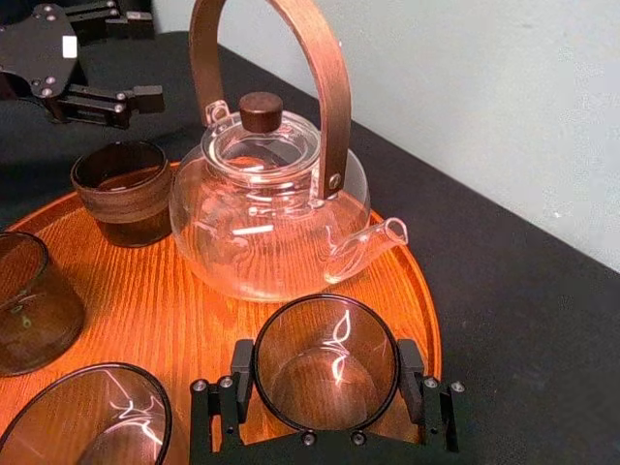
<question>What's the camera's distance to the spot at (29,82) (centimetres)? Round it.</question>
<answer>24 centimetres or so.</answer>
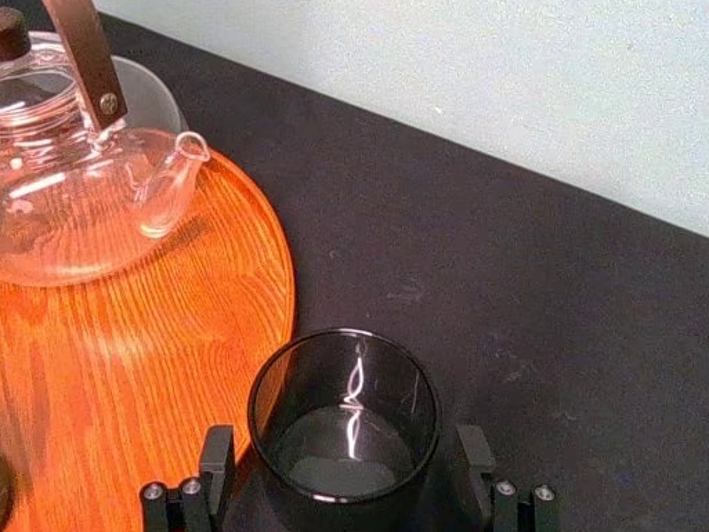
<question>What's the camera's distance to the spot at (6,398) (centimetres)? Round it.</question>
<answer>24 centimetres or so.</answer>
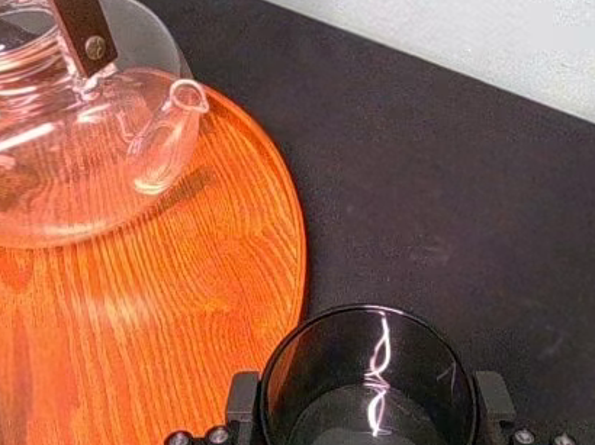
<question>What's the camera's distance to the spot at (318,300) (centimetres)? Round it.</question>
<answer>26 centimetres or so.</answer>
